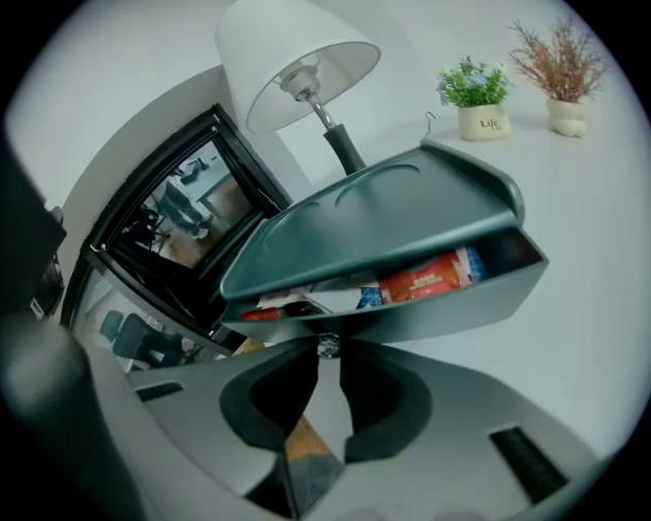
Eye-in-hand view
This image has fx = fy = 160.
* **pixel (366, 234) depth estimate:** 0.095 m
* **camera depth of pixel (451, 183):** 0.078 m
* **measured distance pixel (356, 118) to pixel (277, 253):** 0.870 m
* **pixel (413, 178) or pixel (277, 253) in front:** pixel (413, 178)
* **camera range to pixel (356, 118):** 0.621 m
* **far object pixel (440, 165) vs pixel (219, 274):** pixel (219, 274)
* **distance between pixel (366, 234) and pixel (440, 165):** 0.088 m
